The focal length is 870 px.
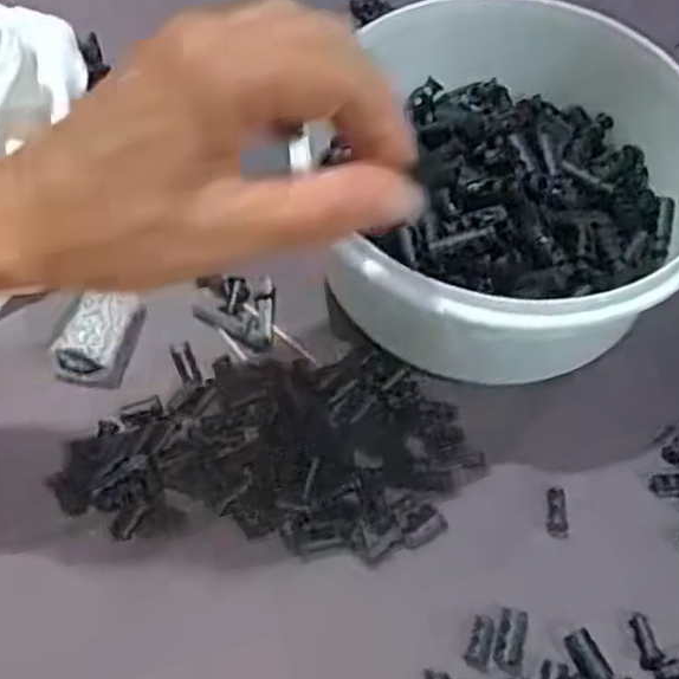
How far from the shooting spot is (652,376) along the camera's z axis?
0.359m

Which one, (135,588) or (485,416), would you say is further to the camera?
(485,416)

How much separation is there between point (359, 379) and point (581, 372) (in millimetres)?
91

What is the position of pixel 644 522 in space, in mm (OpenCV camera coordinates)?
(115, 69, 328)

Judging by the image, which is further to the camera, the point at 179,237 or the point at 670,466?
the point at 670,466

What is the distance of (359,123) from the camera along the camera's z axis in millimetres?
247

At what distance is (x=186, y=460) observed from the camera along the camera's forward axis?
0.339m

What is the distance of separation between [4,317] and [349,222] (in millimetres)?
187

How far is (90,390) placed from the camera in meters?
0.352

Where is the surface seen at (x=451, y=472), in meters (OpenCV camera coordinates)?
(0.043, 0.052, 0.336)

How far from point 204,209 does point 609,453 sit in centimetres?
19.8

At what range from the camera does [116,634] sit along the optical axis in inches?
11.90

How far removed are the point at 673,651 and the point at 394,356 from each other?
15.0 cm

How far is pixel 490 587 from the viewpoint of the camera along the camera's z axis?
0.313 metres

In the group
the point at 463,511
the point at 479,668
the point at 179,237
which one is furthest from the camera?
the point at 463,511

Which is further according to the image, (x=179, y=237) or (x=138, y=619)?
(x=138, y=619)

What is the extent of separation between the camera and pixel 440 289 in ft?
0.956

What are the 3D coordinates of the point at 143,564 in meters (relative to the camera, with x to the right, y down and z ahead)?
(-0.071, 0.082, 0.317)

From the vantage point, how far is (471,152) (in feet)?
1.138

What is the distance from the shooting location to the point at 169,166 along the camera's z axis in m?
0.221

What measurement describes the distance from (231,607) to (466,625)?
8.3cm

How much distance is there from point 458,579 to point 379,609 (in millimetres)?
31

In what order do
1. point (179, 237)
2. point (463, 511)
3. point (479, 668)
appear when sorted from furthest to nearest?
point (463, 511) → point (479, 668) → point (179, 237)
